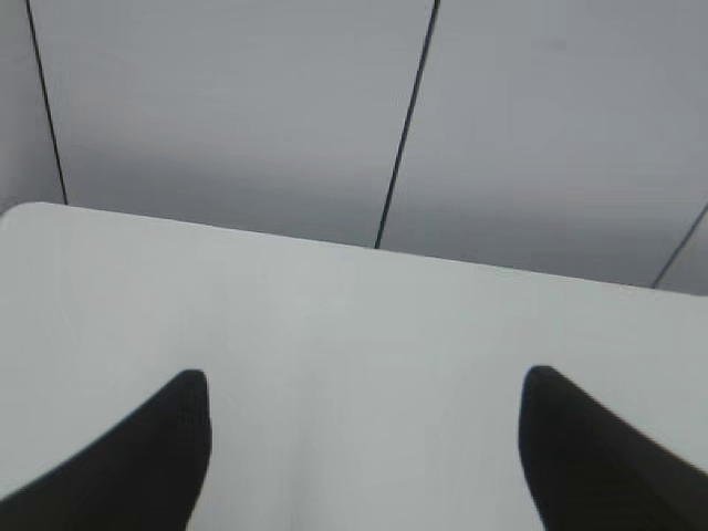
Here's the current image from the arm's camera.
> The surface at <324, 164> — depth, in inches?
24.2 in
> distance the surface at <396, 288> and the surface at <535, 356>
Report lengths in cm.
14.7 cm
